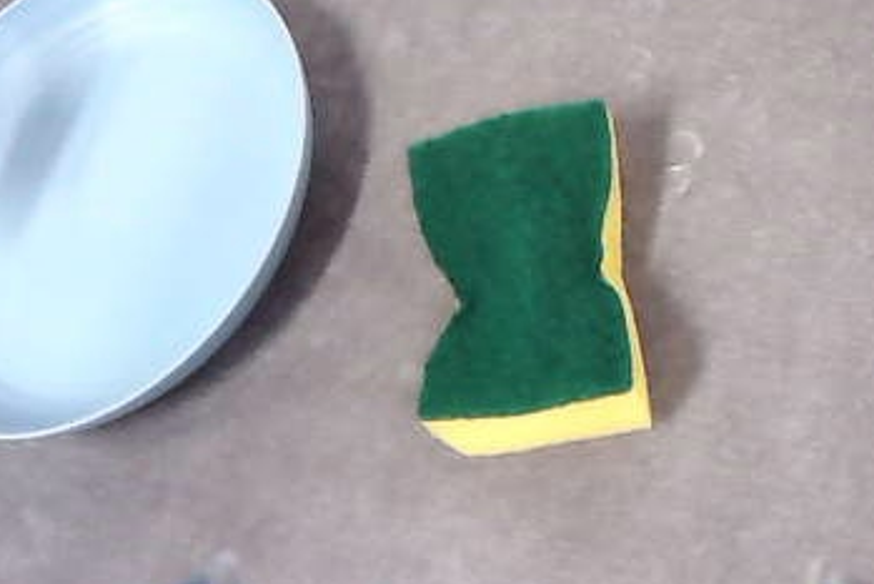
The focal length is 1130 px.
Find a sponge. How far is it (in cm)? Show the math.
Pixel: (537, 364)
Opposite edges: (497, 117), (539, 446)
Apparent size = √((539 − 497)² + (446 − 117)²) = 332 px
Actual size ≈ 10.4 cm
Depth = focal length × actual size ÷ apparent size = 1130 × 10.4 ÷ 332 = 35.4 cm
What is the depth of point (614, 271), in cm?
33.5
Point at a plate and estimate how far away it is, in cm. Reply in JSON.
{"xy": [128, 109], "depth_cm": 45.3}
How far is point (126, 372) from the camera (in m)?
0.408
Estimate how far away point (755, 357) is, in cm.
33.8
